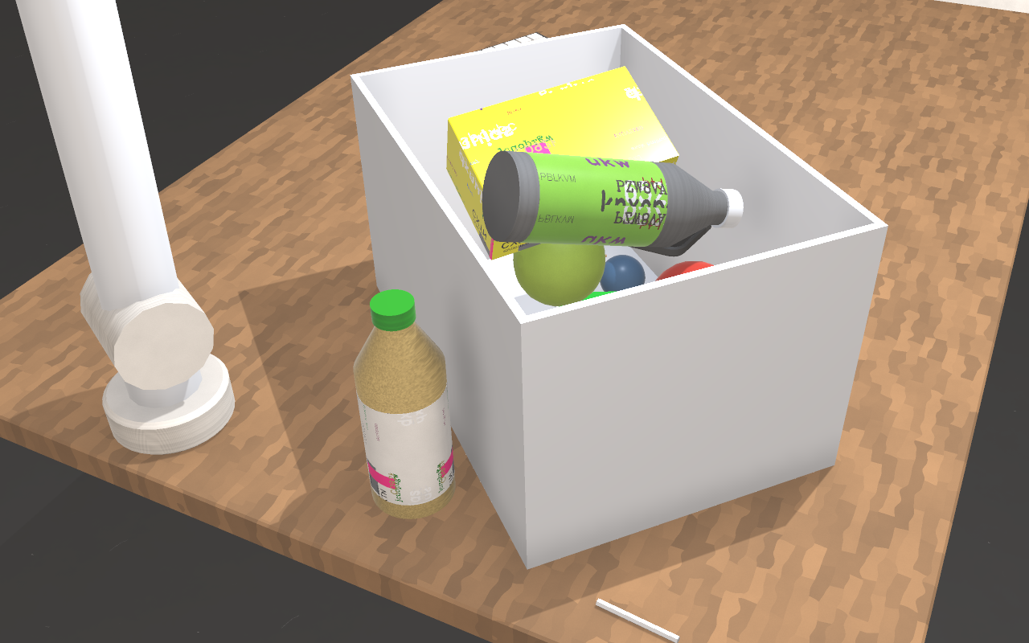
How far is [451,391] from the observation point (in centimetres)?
83.7

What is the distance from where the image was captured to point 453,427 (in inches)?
34.12

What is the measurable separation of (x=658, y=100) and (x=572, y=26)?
0.652 meters

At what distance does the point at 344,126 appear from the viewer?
4.282 feet

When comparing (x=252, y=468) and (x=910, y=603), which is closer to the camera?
(x=910, y=603)

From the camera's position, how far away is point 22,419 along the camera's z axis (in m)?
0.890

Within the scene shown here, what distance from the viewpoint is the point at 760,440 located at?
771 mm

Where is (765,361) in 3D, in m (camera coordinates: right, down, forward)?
(0.171, 0.027, 0.723)

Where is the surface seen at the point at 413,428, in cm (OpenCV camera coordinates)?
(-7.0, 7.5, 73.8)

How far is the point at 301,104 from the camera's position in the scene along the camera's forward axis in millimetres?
1358

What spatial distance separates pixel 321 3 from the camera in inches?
161.46

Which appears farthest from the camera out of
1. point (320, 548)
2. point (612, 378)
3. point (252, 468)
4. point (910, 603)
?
point (252, 468)

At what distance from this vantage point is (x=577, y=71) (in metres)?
0.977

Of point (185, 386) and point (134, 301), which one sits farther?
point (185, 386)

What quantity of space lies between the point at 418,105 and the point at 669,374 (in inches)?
14.91

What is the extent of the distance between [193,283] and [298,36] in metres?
3.010

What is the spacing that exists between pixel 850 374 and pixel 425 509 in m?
0.327

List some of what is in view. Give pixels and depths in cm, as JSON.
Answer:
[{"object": "bottle", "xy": [599, 201], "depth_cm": 73.0}]
